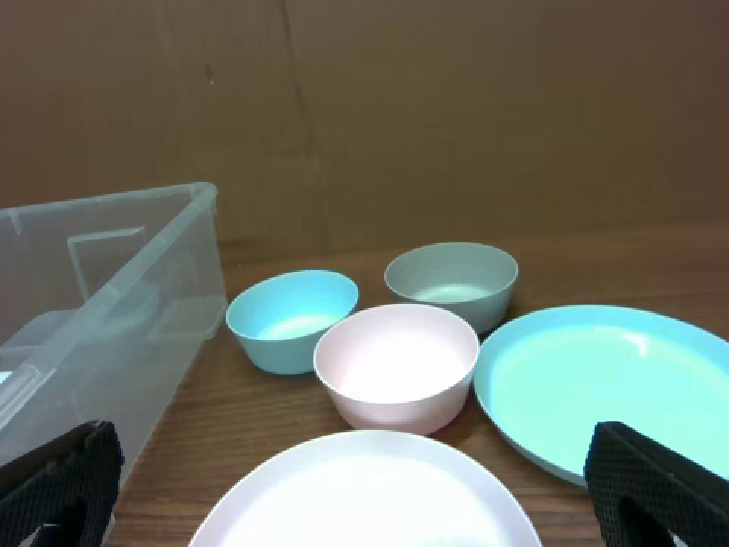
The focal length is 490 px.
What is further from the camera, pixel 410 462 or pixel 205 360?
pixel 205 360

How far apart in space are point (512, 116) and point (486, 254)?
170mm

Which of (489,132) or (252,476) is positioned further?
(489,132)

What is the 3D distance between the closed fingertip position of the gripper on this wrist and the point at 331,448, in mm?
240

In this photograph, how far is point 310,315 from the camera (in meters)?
0.50

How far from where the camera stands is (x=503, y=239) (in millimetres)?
611

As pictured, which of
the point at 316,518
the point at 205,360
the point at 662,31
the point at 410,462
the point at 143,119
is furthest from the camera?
the point at 143,119

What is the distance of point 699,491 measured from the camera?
68 mm

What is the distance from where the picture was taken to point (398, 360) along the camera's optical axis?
15.81 inches

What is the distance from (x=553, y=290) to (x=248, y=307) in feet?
0.97

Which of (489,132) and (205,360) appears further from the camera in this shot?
(489,132)

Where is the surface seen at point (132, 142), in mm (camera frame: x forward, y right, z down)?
(589, -283, -161)

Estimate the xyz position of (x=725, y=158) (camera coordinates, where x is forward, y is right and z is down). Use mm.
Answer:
(558, 402, -128)

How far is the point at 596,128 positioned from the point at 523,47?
0.12 metres

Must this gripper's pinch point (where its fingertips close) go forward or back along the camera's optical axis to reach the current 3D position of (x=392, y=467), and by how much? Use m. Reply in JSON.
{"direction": "forward", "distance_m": 0.215}

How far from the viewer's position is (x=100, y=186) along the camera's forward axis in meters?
0.62

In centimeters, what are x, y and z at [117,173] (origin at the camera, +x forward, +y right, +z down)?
(60.9, -31.2, -12.6)

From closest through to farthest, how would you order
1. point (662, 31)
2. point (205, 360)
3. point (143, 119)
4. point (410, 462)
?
point (410, 462), point (205, 360), point (662, 31), point (143, 119)

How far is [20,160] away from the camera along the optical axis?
0.61 metres

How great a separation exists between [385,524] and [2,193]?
0.66 m

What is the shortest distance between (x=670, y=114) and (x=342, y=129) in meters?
0.36

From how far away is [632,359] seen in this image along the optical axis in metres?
0.38

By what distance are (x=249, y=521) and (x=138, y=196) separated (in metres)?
0.33

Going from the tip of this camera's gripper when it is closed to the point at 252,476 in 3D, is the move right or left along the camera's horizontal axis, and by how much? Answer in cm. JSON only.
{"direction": "left", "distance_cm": 6.6}

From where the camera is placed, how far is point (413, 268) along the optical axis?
503mm

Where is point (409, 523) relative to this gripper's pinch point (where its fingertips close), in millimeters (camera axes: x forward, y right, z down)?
(184, 29, 107)

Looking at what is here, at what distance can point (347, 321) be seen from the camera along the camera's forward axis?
396mm
